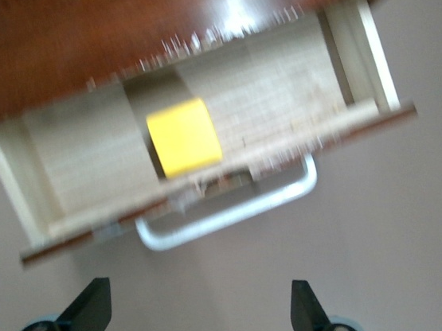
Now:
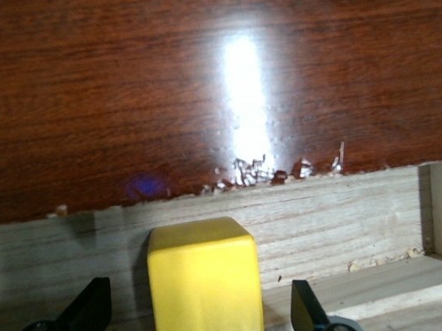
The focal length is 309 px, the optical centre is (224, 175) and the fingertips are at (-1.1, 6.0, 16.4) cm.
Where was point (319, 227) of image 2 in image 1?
[264, 105]
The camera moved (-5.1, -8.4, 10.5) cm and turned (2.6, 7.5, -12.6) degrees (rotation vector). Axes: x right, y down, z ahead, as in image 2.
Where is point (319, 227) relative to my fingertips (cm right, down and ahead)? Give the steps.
Match in image 1: (264, 105)
Lens distortion: small
Without the rotation = (264, 105) rotated by (-2.6, -7.5, 12.6) degrees = (236, 126)
Disparity in y = 126 - 227 = -101 px
Pixels from centre = 126 - 175 = -49 px
Depth = (focal length * move down - pixels from centre * move ahead) / disparity = (309 * (-8.4) - (-49) * 10.5) / (-101) = (-2595.6 - (-514.5)) / (-101) = -2081.1 / (-101) = 20.6 cm
Right of the camera = (x - centre x) * depth / focal length = (319 - 224) * 20.6 / 309 = 6.3 cm
Down from the camera = (y - centre y) * depth / focal length = (227 - 175) * 20.6 / 309 = 3.5 cm
Offset = (right, down, depth) - fingertips = (6.3, 3.5, 20.6) - (-1.1, 6.0, 16.4) = (7.4, -2.5, 4.2) cm
Between the fingers? no
